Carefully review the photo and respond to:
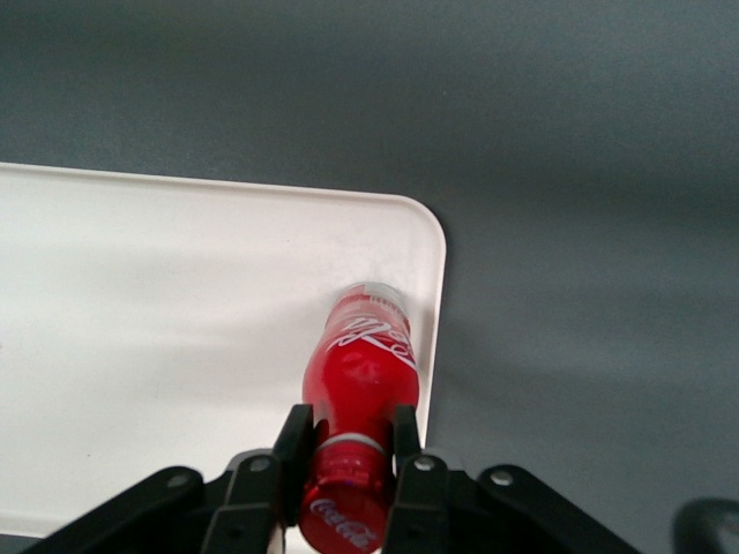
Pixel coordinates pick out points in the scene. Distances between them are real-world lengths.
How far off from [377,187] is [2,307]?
0.906 ft

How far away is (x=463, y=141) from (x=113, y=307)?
0.264m

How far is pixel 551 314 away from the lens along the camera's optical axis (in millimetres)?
298

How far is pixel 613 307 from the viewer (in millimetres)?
296

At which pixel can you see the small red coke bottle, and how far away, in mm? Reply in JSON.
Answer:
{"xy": [361, 381], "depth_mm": 153}

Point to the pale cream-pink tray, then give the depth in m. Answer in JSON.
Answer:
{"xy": [150, 323], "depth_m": 0.308}

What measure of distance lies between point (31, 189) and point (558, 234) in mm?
355

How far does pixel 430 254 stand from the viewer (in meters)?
0.292

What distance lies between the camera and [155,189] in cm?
29.6

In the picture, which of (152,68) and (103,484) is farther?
(103,484)

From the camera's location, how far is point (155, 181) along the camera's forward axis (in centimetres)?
29.6

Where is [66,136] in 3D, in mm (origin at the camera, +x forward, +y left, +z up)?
(295, 207, 94)

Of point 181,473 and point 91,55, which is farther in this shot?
point 91,55

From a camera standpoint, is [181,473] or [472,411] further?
[472,411]

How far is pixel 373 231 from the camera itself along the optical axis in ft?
0.963

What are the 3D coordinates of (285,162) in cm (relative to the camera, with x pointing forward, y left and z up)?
(29.2, 5.9, 7.6)

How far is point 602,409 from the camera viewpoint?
0.305m

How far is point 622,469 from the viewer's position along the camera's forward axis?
0.310 metres

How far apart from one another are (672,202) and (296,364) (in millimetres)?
271
